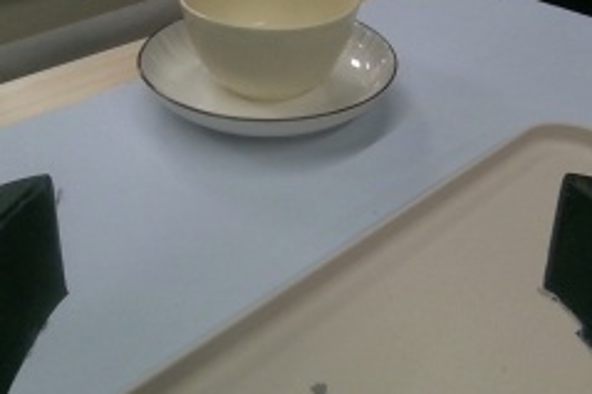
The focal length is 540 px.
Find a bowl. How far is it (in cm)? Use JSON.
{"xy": [268, 11], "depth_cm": 40.9}
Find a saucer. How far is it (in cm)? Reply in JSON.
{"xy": [172, 70], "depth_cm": 39.9}
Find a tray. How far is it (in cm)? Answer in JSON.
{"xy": [412, 355], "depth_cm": 22.2}
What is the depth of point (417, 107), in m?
0.38
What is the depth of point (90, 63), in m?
0.48
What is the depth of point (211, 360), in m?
0.22
